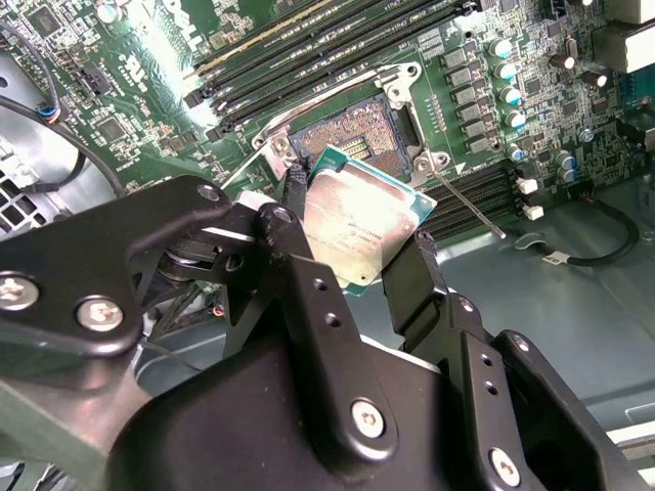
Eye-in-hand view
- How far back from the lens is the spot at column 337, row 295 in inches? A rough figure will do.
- 3 inches.
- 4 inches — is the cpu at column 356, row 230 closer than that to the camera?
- No.
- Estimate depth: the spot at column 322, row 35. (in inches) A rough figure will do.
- 8 inches.
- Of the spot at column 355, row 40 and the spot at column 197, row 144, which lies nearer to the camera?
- The spot at column 355, row 40.
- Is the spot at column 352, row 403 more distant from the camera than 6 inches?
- No.
